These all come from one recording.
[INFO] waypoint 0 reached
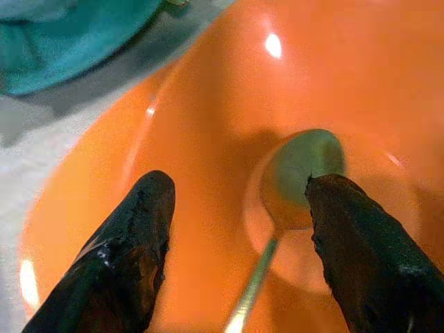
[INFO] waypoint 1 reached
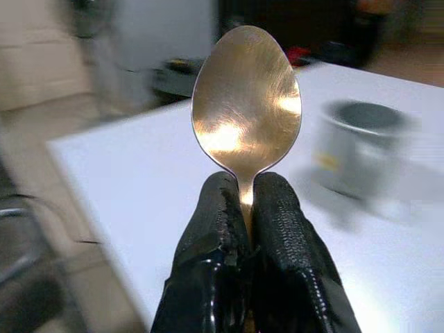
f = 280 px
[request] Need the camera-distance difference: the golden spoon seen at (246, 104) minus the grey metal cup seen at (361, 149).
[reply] -16.3 cm.
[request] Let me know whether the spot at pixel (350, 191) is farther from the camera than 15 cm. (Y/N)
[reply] Y.
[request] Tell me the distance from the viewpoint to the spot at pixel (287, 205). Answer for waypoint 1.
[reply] 7.3 cm.
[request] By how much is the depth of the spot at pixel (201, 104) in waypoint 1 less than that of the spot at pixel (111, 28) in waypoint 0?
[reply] 10.9 cm.
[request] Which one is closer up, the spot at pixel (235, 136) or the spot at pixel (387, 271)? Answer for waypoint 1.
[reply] The spot at pixel (235, 136).
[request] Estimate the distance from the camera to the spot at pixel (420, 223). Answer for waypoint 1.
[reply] 29.4 cm.
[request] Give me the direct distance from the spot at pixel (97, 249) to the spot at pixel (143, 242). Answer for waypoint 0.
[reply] 1.1 cm.
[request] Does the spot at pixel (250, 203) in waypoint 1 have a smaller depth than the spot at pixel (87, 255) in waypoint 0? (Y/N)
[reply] N.
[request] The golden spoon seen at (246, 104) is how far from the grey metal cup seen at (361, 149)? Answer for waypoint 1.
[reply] 20.8 cm.
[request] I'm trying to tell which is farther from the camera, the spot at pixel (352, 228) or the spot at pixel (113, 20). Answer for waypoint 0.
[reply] The spot at pixel (113, 20).
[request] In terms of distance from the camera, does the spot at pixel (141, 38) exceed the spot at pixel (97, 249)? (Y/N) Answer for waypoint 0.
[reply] Y.
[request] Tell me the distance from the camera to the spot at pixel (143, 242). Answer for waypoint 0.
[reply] 6.8 cm.
